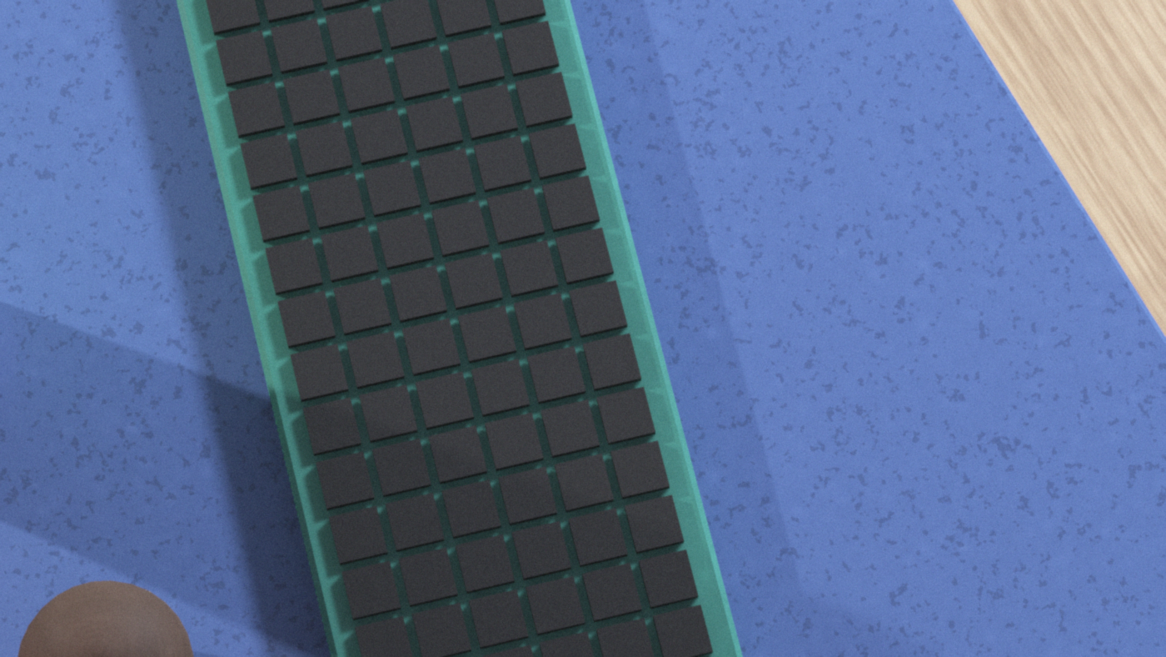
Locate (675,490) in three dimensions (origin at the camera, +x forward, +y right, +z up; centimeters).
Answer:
(143.4, 3.1, -5.3)

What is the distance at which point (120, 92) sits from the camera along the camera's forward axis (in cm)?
148.6

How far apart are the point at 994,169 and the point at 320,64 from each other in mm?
232

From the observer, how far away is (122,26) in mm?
1493

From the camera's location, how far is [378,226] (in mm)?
1456

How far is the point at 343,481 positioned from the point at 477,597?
0.058 m

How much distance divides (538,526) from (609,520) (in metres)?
0.023

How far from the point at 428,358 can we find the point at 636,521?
88 millimetres

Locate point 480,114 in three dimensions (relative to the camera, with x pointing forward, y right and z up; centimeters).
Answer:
(146.8, -3.4, 7.2)

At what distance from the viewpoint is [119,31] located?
4.897 ft

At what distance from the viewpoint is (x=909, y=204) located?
148.0 cm

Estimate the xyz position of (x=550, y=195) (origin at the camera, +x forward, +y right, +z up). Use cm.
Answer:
(146.0, -1.1, 4.4)

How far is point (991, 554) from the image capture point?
1.444 meters

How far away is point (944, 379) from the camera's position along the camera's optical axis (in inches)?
57.56

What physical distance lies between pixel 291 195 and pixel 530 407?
10.8 cm

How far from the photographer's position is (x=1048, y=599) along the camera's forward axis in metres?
1.440

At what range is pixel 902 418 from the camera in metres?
1.458

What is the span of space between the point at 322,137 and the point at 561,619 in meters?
0.184
